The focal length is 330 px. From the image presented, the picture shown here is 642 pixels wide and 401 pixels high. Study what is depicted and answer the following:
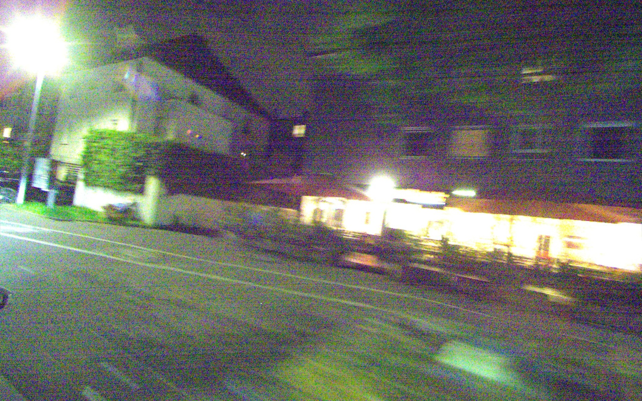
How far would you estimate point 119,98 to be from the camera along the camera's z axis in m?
17.6

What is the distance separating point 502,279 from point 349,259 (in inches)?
170

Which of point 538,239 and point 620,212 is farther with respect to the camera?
point 620,212

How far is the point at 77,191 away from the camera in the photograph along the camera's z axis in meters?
14.9

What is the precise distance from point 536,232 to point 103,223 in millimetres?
13626

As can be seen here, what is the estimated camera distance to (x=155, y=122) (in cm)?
1741

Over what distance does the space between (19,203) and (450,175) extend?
17.1 metres

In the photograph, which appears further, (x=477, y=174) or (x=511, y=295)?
(x=477, y=174)

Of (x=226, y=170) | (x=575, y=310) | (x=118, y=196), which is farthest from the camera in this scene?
(x=226, y=170)

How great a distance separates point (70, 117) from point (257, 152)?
11515 millimetres

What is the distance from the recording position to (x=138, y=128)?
16686 millimetres

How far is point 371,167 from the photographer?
50.6ft

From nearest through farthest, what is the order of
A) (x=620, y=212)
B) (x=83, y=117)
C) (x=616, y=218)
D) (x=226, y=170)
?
(x=620, y=212) → (x=616, y=218) → (x=226, y=170) → (x=83, y=117)

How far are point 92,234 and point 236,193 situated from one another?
7.86 meters

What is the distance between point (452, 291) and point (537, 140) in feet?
21.3

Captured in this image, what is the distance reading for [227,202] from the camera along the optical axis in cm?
1626

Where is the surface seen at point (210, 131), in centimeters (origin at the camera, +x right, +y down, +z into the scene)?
(-644, -431, 1901)

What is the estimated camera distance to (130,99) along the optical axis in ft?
56.0

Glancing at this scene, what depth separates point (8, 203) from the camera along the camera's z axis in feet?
44.1

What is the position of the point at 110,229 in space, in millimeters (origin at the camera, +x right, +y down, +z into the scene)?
(-7103, 654, 11072)

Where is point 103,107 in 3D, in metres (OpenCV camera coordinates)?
(-12.16, -5.44, 18.32)

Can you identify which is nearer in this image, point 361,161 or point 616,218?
point 616,218

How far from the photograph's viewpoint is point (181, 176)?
13.9 metres
